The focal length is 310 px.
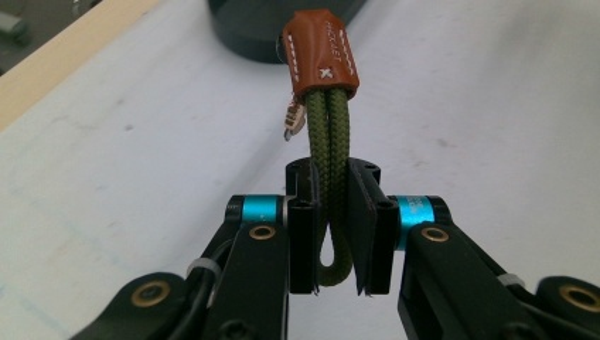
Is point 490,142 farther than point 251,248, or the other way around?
point 490,142

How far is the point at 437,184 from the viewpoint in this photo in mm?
254

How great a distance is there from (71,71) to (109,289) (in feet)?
0.73

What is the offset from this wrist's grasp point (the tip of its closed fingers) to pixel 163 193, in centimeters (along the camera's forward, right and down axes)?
(13.3, -11.9, 1.3)

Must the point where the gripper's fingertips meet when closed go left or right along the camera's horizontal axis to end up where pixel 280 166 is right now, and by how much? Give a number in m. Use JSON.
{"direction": "left", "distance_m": 0.026}

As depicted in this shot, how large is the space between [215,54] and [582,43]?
39.8 cm

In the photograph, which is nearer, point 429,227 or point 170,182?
point 429,227

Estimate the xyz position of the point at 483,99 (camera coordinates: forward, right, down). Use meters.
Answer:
(0.296, 0.180, -0.067)

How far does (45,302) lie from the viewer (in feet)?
0.68

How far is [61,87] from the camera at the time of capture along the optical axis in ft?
0.96

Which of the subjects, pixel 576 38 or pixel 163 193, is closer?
pixel 163 193

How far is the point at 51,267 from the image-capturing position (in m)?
0.22

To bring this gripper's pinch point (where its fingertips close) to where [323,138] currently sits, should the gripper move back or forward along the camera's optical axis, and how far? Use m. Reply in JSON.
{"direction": "back", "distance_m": 0.020}

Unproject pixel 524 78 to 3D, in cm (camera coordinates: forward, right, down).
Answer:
(31.0, 23.1, -9.2)

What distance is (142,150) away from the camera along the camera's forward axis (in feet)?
0.86

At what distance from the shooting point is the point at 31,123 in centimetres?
27.2

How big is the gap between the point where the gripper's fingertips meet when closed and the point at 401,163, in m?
0.17

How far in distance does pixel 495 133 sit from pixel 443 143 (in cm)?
5.2

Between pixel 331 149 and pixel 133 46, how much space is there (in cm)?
31.1

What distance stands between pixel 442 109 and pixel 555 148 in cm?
10.3

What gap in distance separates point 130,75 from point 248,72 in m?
0.12

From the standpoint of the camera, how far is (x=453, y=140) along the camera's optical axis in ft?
0.90

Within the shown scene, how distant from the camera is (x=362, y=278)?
0.08 m

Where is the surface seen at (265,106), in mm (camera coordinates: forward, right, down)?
(286, -31, -58)

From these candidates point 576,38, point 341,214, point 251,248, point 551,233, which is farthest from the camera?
point 576,38

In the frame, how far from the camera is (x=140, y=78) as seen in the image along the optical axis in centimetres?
29.7

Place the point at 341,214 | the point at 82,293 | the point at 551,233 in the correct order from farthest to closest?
1. the point at 551,233
2. the point at 82,293
3. the point at 341,214
